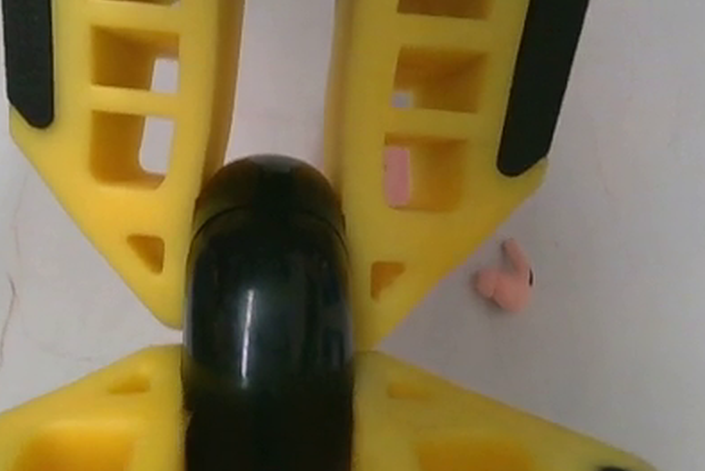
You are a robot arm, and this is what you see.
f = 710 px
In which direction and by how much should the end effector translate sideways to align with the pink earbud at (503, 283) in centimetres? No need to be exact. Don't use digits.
Right ten centimetres.
